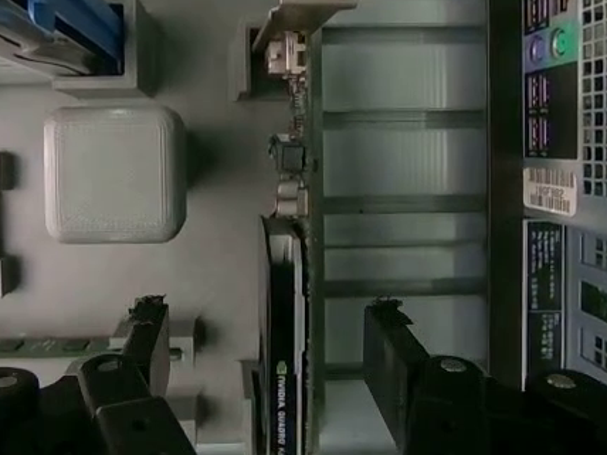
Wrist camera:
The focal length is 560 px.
Suppose a depth sensor read the square grey block at (114, 170) as exactly as far away as the gpu, and the reading for the gpu was accurate. Was the reading for the square grey block at (114, 170) too low or too high?
[1] too low
[2] too high
Answer: [2] too high
If I tell someone standing where the camera is to look left of the gpu to find the square grey block at (114, 170), is that correct advice?
[1] yes
[2] no
Answer: [1] yes
If the square grey block at (114, 170) should be pushed toward the gpu, do the fingers go on its right or left side in the camera image?
[1] right
[2] left
Answer: [2] left
A rangefinder aimed at the gpu accidentally measured the square grey block at (114, 170) instead. Is the resulting reading for the gpu too high or too low?
[1] too high
[2] too low
Answer: [2] too low
Turning the picture 90 degrees anticlockwise into portrait, which half would hold the tray at (209, 162), the top or bottom?
[1] top
[2] bottom
Answer: [2] bottom
